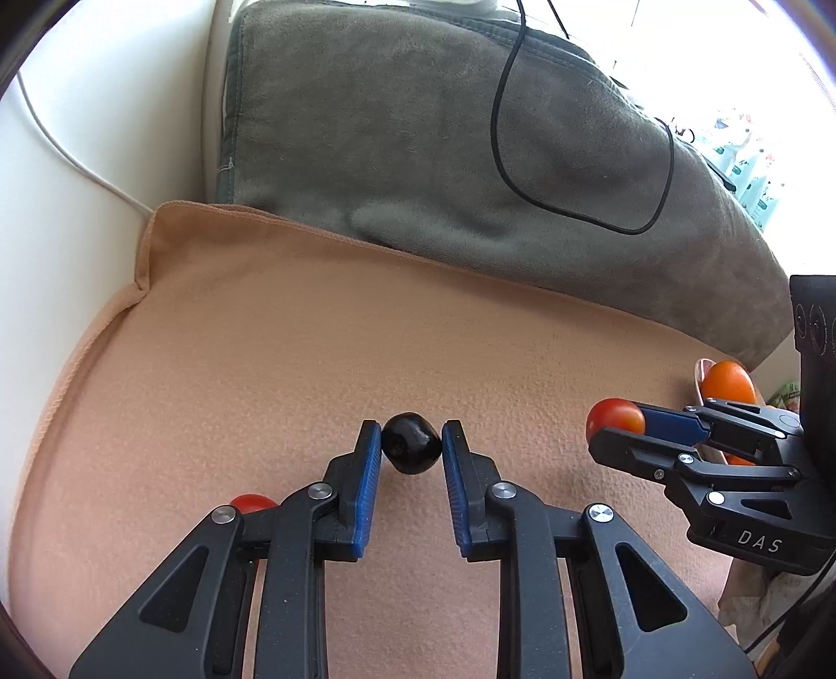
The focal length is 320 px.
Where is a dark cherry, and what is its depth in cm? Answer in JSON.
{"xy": [410, 443], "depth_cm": 11.6}
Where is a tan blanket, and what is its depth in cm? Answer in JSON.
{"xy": [314, 340], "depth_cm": 17.5}
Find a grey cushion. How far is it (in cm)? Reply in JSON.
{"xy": [471, 157], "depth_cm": 18.4}
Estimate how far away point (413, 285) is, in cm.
22.5
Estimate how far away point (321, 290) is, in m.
0.20
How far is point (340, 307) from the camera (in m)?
0.20
